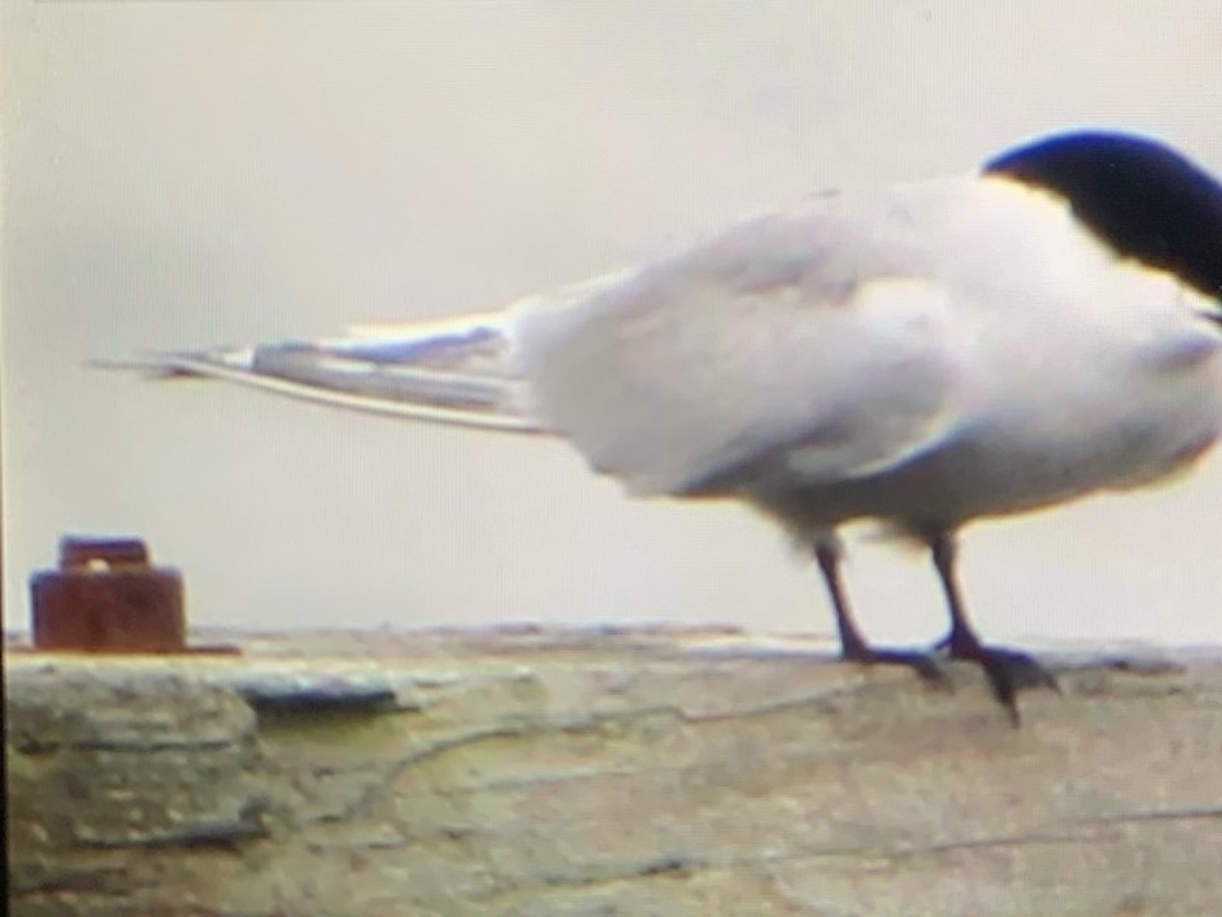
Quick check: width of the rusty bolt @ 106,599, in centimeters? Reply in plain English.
Around 4.5 cm across.
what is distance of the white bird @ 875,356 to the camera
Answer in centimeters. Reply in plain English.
91.1 cm.
